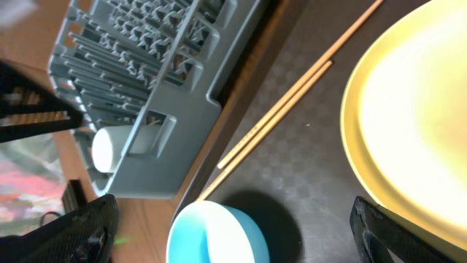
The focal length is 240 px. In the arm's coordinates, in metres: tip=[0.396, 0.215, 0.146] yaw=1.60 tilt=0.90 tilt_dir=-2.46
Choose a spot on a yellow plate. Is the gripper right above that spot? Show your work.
Yellow plate: pixel (404, 109)
Going straight down, the gripper lands at: (335, 202)
Gap right in the picture: about 0.061 m
Gap up in the picture: about 0.074 m
Picture right, in the arm's axes = (cos(yaw), sin(yaw)) = (cos(1.60), sin(1.60)) = (-0.029, 1.000)
Picture up, in the arm's axes = (-sin(yaw), cos(yaw)) = (-1.000, -0.029)
Move = gap right * picture right + gap up * picture up = 0.061 * (-0.029, 1.000) + 0.074 * (-1.000, -0.029) = (-0.076, 0.059) m
Target = tip + move = (0.396, 0.215) + (-0.076, 0.059) = (0.320, 0.274) m
Length of the move = sqrt((-0.076)^2 + 0.059^2) = 0.096 m
Lined up (within 0.02 m)? 0.096 >= 0.02, so no
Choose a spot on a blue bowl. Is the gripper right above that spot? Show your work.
Blue bowl: pixel (214, 234)
Going straight down, the gripper lands at: (335, 202)
Gap right in the picture: about -0.140 m
Gap up in the picture: about -0.042 m
Picture right, in the arm's axes = (cos(yaw), sin(yaw)) = (cos(1.60), sin(1.60)) = (-0.029, 1.000)
Picture up, in the arm's axes = (-sin(yaw), cos(yaw)) = (-1.000, -0.029)
Move = gap right * picture right + gap up * picture up = -0.140 * (-0.029, 1.000) + (-0.042) * (-1.000, -0.029) = (0.046, -0.139) m
Target = tip + move = (0.396, 0.215) + (0.046, -0.139) = (0.442, 0.076) m
Length of the move = sqrt(0.046^2 + (-0.139)^2) = 0.146 m
Lined up (within 0.02 m)? 0.146 >= 0.02, so no
